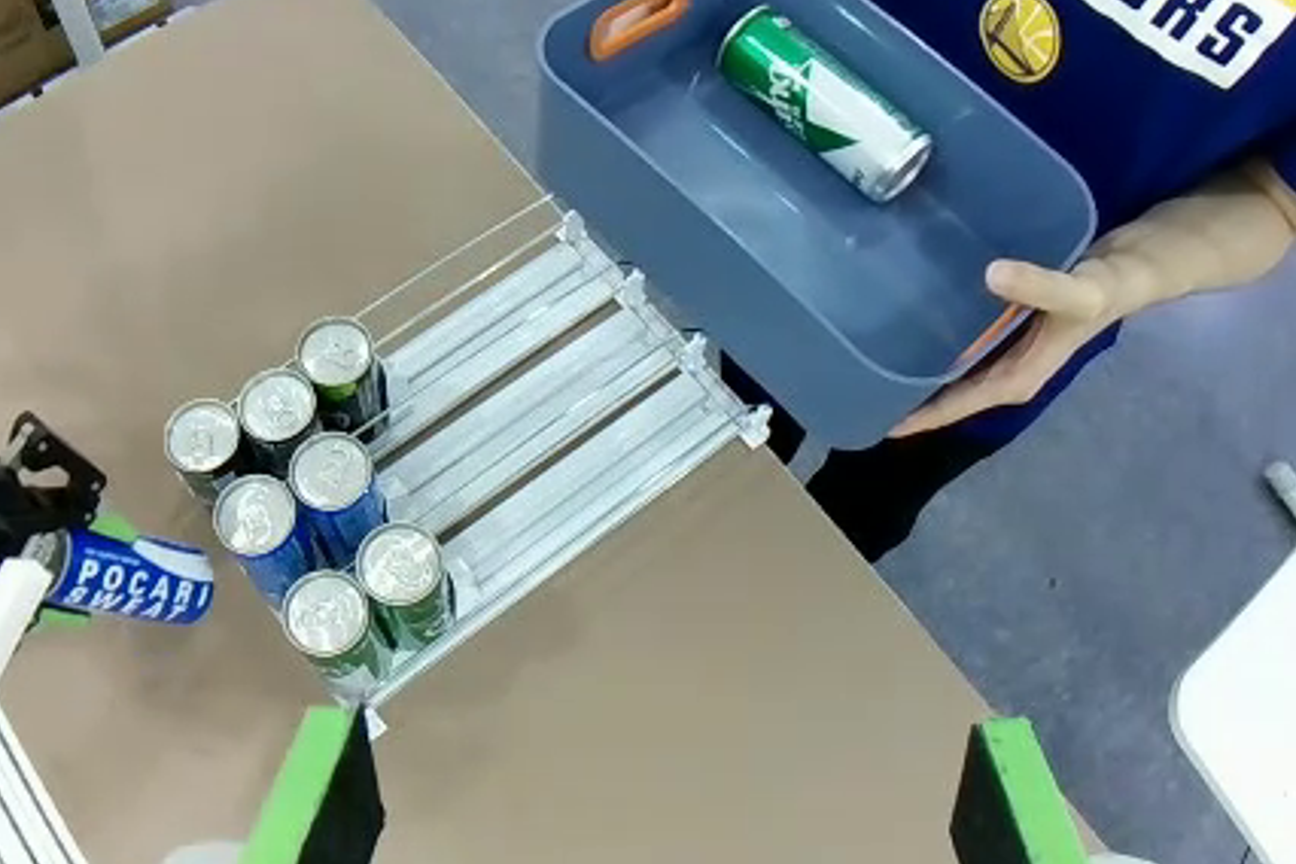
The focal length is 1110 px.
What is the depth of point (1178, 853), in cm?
150.0
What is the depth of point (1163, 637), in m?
1.655
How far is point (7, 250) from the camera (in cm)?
92.8
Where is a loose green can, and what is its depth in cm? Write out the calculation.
Location: (822, 101)
Endpoints: (794, 137), (847, 74)
Size in pixels = √((847 - 794)² + (137 - 74)²) = 82 px
True size ≈ 5.2 cm
Distance from the camera = focal length × true size / size in pixels = 1110 × 5.2 / 82 = 70.4 cm
